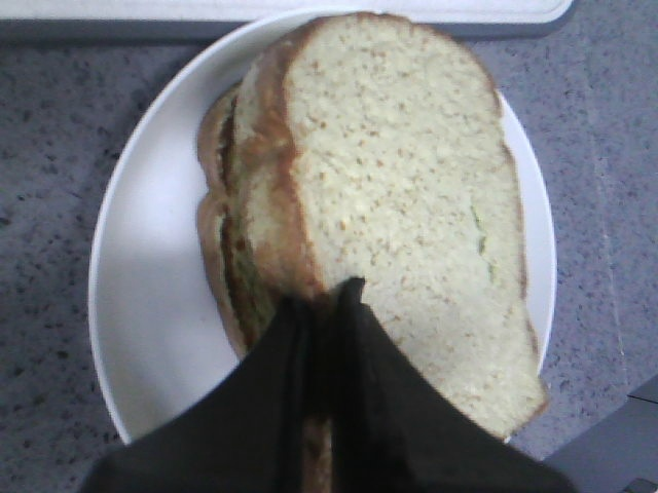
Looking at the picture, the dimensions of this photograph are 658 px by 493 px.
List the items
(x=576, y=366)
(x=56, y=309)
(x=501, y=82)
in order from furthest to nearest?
1. (x=576, y=366)
2. (x=501, y=82)
3. (x=56, y=309)

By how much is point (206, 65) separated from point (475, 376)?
0.398ft

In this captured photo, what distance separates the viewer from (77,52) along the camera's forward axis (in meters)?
0.144

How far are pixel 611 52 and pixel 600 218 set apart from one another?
92mm

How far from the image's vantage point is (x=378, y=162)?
140 millimetres

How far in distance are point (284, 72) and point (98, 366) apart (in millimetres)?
87

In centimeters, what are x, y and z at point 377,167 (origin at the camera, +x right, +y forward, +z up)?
(1.3, 13.9, 1.5)

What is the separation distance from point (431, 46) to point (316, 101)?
0.049 meters

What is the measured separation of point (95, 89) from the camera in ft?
0.479

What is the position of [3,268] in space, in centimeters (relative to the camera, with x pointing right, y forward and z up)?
(-8.6, 13.4, -1.2)

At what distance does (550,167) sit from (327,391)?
0.190 meters

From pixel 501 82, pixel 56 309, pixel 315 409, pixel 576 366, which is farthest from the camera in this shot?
pixel 576 366

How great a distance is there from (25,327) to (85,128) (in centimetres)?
5.7

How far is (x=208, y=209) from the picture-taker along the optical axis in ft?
0.491

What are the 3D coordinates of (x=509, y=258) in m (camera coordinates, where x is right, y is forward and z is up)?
(0.059, 0.166, -0.011)

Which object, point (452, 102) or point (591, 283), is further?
point (591, 283)

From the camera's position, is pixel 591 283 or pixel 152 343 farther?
pixel 591 283

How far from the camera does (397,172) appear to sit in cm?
14.3

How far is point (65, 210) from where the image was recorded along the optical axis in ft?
0.466

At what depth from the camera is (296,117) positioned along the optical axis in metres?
0.124

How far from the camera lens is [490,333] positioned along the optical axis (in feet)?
0.520

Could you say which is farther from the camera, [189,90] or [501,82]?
[501,82]

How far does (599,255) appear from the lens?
27.0 cm
